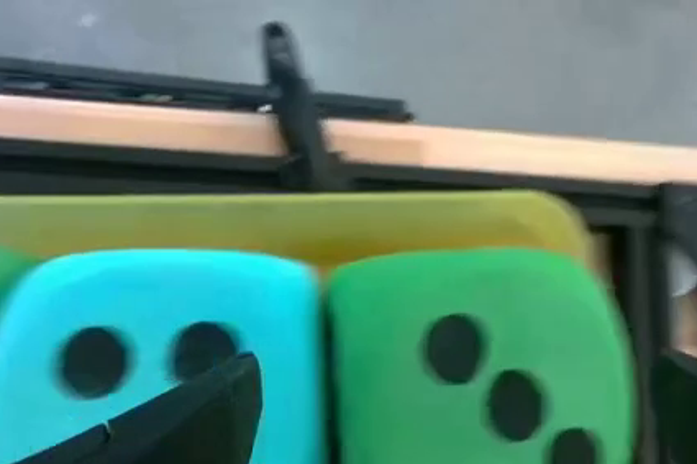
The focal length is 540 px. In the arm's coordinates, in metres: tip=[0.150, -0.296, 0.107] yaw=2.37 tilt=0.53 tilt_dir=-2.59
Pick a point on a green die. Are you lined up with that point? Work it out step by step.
Green die: at (482, 386)
Spot straight below the gripper: (448, 383)
Error right in the picture ≈ 0.009 m
Error up in the picture ≈ -0.001 m
Picture right, in the arm's axes = (cos(yaw), sin(yaw)) = (cos(2.37), sin(2.37)) = (-0.717, 0.697)
Picture up, in the arm's axes = (-sin(yaw), cos(yaw)) = (-0.697, -0.717)
Move = error right · picture right + error up · picture up = 0.009 · (-0.717, 0.697) + (-0.001) · (-0.697, -0.717) = (-0.006, 0.007) m
New position = tip + move = (0.150, -0.296) + (-0.006, 0.007) = (0.144, -0.289) m
Length of the move = √((-0.006)² + 0.007²) = 0.009 m
Lined up (within 0.02 m)? 0.009 < 0.02, so yes
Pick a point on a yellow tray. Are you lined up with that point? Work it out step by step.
Yellow tray: at (327, 230)
Spot straight below the gripper: (448, 383)
Error right in the picture ≈ -0.032 m
Error up in the picture ≈ 0.046 m
Picture right, in the arm's axes = (cos(yaw), sin(yaw)) = (cos(2.37), sin(2.37)) = (-0.717, 0.697)
Picture up, in the arm's axes = (-sin(yaw), cos(yaw)) = (-0.697, -0.717)
Move = error right · picture right + error up · picture up = -0.032 · (-0.717, 0.697) + 0.046 · (-0.697, -0.717) = (-0.009, -0.055) m
New position = tip + move = (0.150, -0.296) + (-0.009, -0.055) = (0.141, -0.351) m
Length of the move = √((-0.009)² + (-0.055)²) = 0.056 m
Lined up (within 0.02 m)? 0.056 ≥ 0.02, so no
